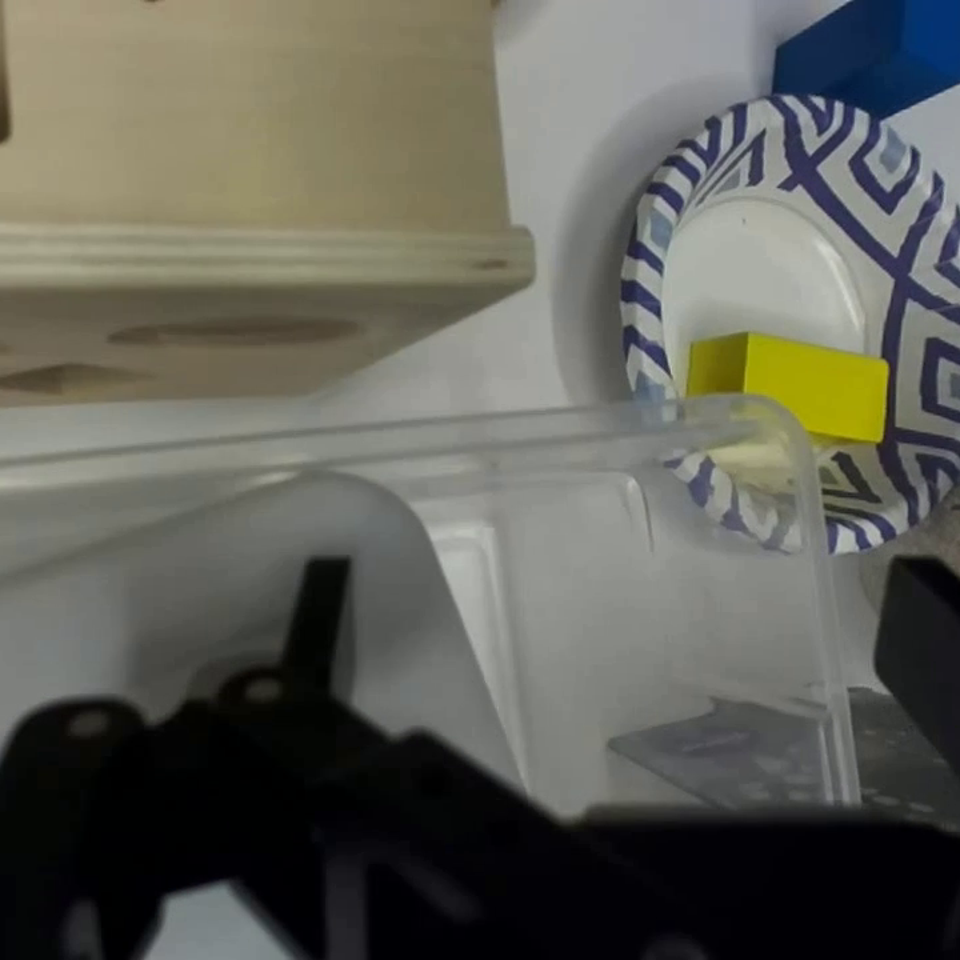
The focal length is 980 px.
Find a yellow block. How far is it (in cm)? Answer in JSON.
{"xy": [827, 382], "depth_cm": 32.2}
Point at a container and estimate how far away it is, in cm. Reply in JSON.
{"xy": [643, 622], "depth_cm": 28.7}
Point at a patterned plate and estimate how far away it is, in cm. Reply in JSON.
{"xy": [803, 155], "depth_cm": 33.2}
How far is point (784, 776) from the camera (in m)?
0.23
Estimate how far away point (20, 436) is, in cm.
25.8
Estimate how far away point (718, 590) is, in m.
0.25
